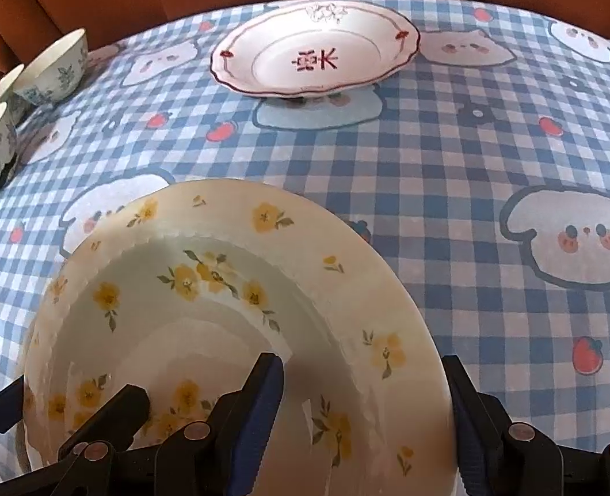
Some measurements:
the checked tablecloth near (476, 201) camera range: 202mm.
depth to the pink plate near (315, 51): 297mm.
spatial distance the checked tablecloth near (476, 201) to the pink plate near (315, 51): 208mm.
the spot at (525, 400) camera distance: 142mm.
